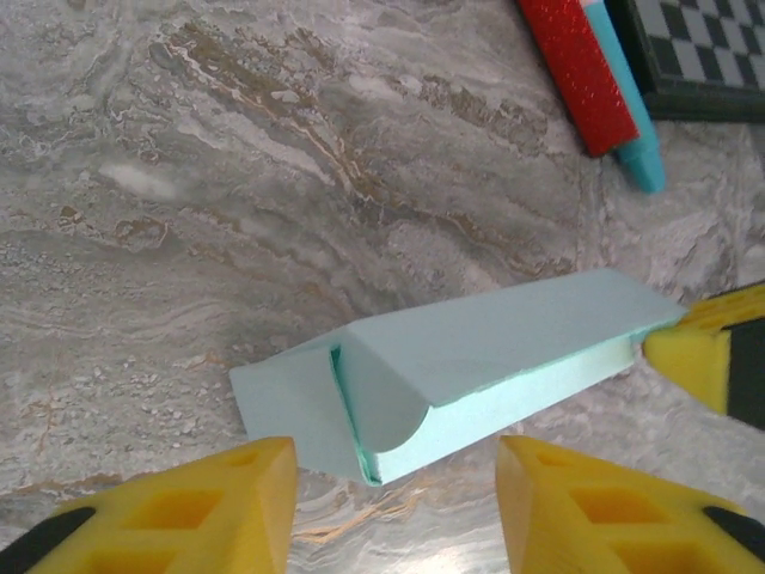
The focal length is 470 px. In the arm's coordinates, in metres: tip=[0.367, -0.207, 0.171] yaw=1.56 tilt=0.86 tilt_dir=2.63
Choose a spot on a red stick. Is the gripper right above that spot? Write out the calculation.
Red stick: pixel (576, 72)
Going straight down, the gripper lands at: (240, 440)
Error right in the picture: about 0.235 m
Error up in the picture: about 0.279 m
Picture right, in the arm's axes = (cos(yaw), sin(yaw)) = (cos(1.56), sin(1.56)) = (0.011, 1.000)
Picture up, in the arm's axes = (-sin(yaw), cos(yaw)) = (-1.000, 0.011)
Move = error right * picture right + error up * picture up = 0.235 * (0.011, 1.000) + 0.279 * (-1.000, 0.011) = (-0.276, 0.238) m
Goal = tip + move = (0.367, -0.207) + (-0.276, 0.238) = (0.091, 0.031) m
Length of the move = sqrt((-0.276)^2 + 0.238^2) = 0.364 m
Lined up (within 0.02 m)? 0.364 >= 0.02, so no
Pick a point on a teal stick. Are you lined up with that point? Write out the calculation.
Teal stick: pixel (643, 159)
Going straight down, the gripper lands at: (240, 440)
Error right in the picture: about 0.312 m
Error up in the picture: about 0.222 m
Picture right, in the arm's axes = (cos(yaw), sin(yaw)) = (cos(1.56), sin(1.56)) = (0.011, 1.000)
Picture up, in the arm's axes = (-sin(yaw), cos(yaw)) = (-1.000, 0.011)
Move = error right * picture right + error up * picture up = 0.312 * (0.011, 1.000) + 0.222 * (-1.000, 0.011) = (-0.219, 0.314) m
Goal = tip + move = (0.367, -0.207) + (-0.219, 0.314) = (0.148, 0.107) m
Length of the move = sqrt((-0.219)^2 + 0.314^2) = 0.383 m
Lined up (within 0.02 m)? 0.383 >= 0.02, so no
